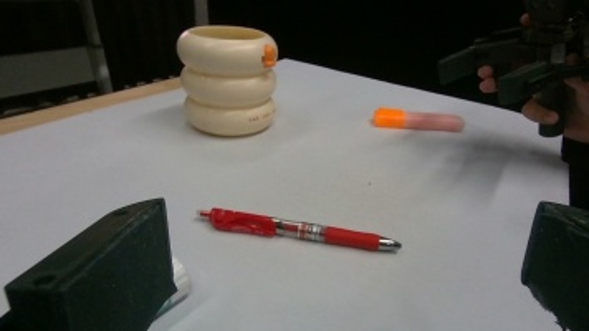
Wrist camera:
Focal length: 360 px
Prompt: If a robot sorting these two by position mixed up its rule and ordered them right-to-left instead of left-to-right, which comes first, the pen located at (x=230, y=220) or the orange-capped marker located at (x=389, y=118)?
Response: the orange-capped marker

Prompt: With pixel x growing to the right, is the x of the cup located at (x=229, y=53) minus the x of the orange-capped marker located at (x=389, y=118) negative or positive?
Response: negative

